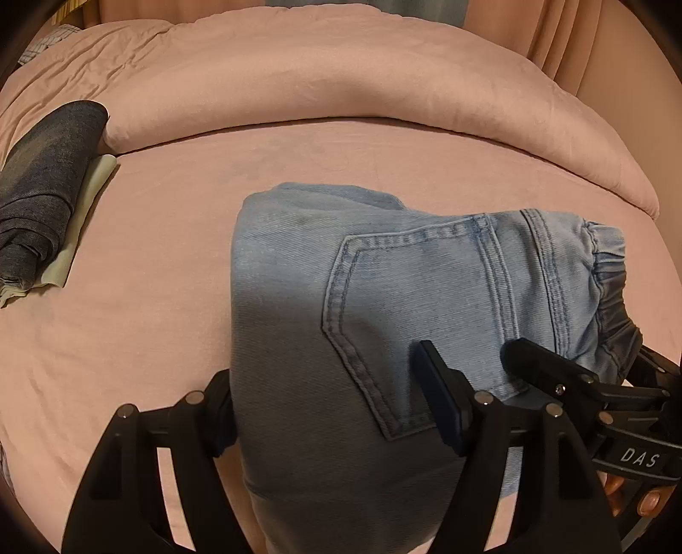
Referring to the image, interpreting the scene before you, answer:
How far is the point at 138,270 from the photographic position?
15.1cm

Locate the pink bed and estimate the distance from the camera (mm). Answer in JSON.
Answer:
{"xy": [149, 264], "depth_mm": 154}

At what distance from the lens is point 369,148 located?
0.742 feet

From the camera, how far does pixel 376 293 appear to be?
0.118m

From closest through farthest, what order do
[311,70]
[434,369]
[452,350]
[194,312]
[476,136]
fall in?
1. [434,369]
2. [452,350]
3. [194,312]
4. [311,70]
5. [476,136]

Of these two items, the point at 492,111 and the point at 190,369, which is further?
the point at 492,111

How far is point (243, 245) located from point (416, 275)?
86 mm

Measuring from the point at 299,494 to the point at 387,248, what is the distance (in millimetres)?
122

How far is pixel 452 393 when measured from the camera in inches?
2.97

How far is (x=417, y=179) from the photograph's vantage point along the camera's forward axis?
0.209 m

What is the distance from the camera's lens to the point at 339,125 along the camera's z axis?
245 millimetres

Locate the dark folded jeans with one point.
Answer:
(47, 188)

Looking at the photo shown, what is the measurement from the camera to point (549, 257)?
116 mm

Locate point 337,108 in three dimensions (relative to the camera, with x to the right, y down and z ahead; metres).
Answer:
(-0.003, -0.176, 0.232)

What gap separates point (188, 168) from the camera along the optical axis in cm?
20.6

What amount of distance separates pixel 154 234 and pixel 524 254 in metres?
0.257

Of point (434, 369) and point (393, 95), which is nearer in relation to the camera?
point (434, 369)

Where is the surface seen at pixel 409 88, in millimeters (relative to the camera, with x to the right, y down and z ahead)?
(71, -195, 211)

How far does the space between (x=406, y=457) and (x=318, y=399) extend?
0.159 ft
